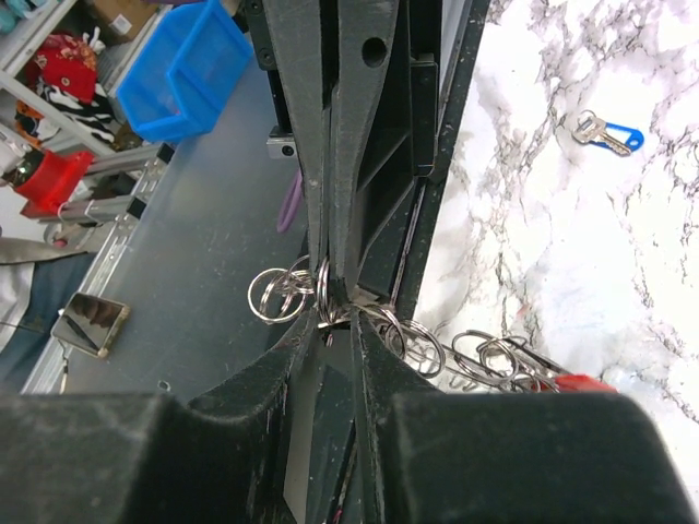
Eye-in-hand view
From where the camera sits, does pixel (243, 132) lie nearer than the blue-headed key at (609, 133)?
no
